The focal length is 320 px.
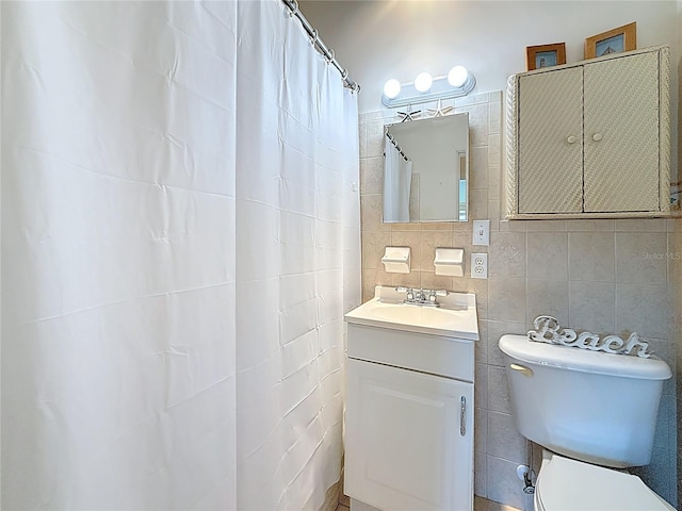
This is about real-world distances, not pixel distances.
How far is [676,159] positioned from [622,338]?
27.4 inches

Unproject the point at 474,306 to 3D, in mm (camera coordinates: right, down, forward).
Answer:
(638, 242, 1523)

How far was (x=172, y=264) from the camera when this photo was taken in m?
0.69

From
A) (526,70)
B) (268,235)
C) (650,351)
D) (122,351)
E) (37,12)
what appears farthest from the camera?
(526,70)

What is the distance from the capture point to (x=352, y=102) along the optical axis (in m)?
1.66

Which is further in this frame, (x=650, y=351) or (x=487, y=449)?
(x=487, y=449)

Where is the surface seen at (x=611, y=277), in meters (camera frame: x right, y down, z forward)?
(1.09, 0.09, 1.29)

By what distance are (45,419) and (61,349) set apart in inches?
4.2

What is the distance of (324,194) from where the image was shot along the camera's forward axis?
1.37 m

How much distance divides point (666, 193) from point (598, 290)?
1.40 ft

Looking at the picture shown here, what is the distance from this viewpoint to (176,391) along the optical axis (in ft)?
2.30

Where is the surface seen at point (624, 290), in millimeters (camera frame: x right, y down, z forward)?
(1130, 138, 1271)

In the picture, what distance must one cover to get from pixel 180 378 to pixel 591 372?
4.23ft

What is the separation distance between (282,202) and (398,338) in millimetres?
687

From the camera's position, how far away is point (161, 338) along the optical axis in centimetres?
67

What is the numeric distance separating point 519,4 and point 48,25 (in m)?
1.76

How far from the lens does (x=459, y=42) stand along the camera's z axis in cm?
156

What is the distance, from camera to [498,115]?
1479 millimetres

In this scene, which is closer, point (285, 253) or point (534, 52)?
point (285, 253)

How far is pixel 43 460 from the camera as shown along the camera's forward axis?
1.63 feet

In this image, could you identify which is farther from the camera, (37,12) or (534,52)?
(534,52)

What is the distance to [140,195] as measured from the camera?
62cm

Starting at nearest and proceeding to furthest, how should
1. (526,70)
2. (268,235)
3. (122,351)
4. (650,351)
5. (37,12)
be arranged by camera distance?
(37,12), (122,351), (268,235), (650,351), (526,70)
